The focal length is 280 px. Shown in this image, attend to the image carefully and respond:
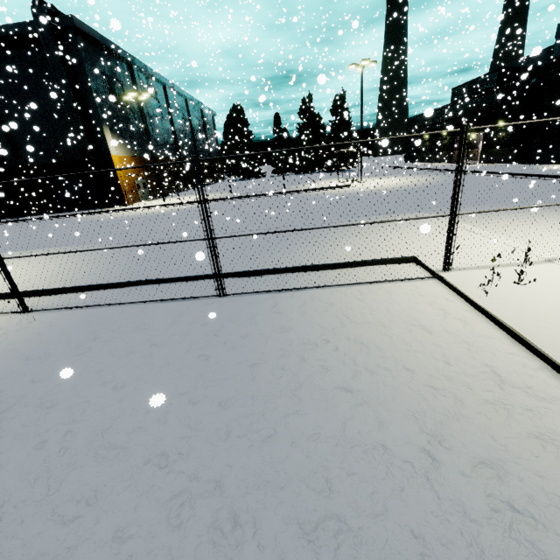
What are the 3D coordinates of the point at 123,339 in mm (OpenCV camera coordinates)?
(-2994, 1132, 5367)

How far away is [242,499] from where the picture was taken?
2576 millimetres

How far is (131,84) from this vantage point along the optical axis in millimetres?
33719

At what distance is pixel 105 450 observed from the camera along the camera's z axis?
3199 mm

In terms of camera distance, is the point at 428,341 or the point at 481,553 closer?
the point at 481,553

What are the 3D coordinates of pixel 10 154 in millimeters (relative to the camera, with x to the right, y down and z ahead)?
(-27039, -12577, 28047)

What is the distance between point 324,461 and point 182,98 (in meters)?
61.7

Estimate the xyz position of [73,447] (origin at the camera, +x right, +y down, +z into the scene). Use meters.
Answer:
(-2.40, 1.95, 3.27)

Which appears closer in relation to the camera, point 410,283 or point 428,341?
point 428,341

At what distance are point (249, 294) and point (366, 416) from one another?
3.99m

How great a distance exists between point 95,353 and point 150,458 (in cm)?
280

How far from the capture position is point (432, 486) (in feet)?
8.27

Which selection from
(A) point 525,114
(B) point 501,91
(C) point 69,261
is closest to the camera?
(C) point 69,261

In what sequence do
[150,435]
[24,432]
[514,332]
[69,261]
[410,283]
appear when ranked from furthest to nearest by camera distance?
[69,261] → [410,283] → [514,332] → [24,432] → [150,435]

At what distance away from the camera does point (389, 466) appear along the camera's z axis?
2697 mm

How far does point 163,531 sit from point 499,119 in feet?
141

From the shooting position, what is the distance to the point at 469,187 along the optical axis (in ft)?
62.0

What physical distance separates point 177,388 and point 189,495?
5.05 feet

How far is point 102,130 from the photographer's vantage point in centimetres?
2703

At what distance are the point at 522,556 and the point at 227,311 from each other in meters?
5.04

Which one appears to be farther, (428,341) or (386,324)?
(386,324)

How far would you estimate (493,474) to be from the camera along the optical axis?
8.38 feet

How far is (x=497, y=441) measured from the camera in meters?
2.82
